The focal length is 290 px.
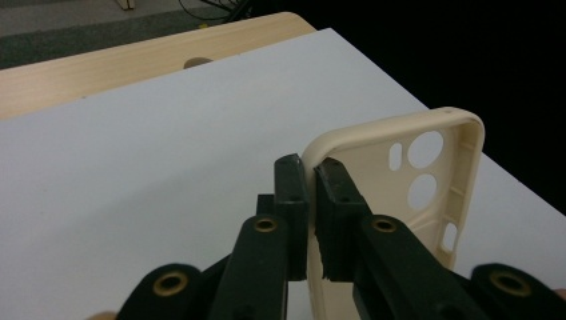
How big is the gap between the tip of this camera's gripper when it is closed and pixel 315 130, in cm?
24.8

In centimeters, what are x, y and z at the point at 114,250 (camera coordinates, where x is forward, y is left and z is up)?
(22.9, 13.4, -7.2)

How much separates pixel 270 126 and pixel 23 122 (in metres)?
0.24

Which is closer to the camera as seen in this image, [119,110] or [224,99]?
[119,110]

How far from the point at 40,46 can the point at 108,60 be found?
1.18 metres

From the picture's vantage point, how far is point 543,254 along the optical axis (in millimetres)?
320

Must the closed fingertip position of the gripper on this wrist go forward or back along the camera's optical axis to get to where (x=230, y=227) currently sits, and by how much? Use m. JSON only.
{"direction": "forward", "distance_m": 0.149}

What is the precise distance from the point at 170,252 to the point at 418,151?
1.027ft

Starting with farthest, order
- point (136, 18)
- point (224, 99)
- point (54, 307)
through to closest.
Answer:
1. point (136, 18)
2. point (224, 99)
3. point (54, 307)

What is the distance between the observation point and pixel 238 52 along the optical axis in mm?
442

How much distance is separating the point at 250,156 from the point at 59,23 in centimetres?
150.8

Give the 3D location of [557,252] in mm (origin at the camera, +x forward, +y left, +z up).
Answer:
(325, -311, -105)

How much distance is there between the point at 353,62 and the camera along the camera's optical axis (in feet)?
1.50

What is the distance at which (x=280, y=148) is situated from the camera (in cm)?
32.8

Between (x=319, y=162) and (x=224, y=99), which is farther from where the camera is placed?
(x=224, y=99)

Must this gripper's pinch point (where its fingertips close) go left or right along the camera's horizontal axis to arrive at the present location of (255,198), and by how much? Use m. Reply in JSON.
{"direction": "left", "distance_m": 0.036}

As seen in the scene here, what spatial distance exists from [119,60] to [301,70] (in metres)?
0.24

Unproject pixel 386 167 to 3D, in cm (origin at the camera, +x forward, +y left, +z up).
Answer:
(15.9, -5.7, -0.4)

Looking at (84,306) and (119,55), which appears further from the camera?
(119,55)

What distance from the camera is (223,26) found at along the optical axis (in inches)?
18.55

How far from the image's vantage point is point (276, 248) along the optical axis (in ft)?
0.21

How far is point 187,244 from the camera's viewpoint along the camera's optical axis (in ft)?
0.81

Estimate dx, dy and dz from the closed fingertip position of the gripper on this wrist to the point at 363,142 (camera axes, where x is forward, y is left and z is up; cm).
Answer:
(1.0, -2.5, 1.5)

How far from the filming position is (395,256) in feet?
0.20

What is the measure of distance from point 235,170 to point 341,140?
196mm

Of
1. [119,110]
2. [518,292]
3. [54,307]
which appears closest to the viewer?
[518,292]

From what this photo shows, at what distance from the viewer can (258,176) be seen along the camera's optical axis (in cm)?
30.0
